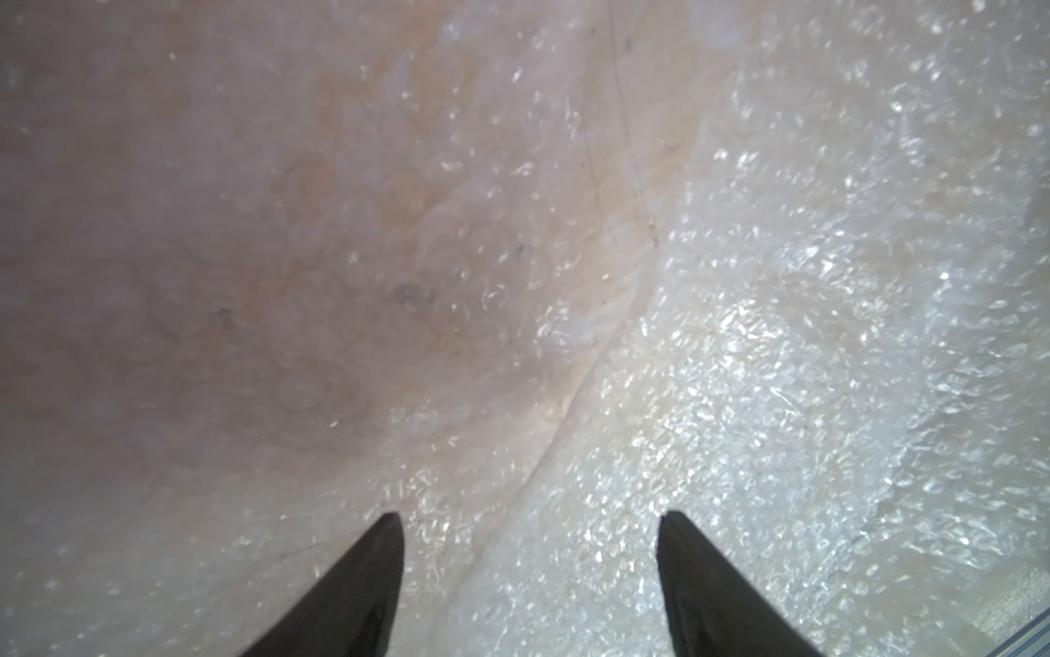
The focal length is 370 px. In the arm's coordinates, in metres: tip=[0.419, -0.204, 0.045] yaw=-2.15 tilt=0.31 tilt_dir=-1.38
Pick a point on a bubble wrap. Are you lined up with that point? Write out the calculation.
Bubble wrap: at (483, 288)
Where the gripper would land: (509, 462)
Error right in the image ≈ -0.007 m
Error up in the image ≈ 0.055 m
Image right, in the arm's axes = (cos(yaw), sin(yaw)) = (cos(-2.15), sin(-2.15)) = (-0.547, -0.837)
Image up, in the arm's axes = (-sin(yaw), cos(yaw)) = (0.837, -0.547)
Move = error right × image right + error up × image up = -0.007 × (-0.547, -0.837) + 0.055 × (0.837, -0.547) = (0.050, -0.024) m
New position = tip + move = (0.419, -0.204) + (0.050, -0.024) = (0.469, -0.228) m
Length of the move = √(0.050² + (-0.024)²) = 0.055 m
Lined up (within 0.02 m)? 0.055 ≥ 0.02, so no
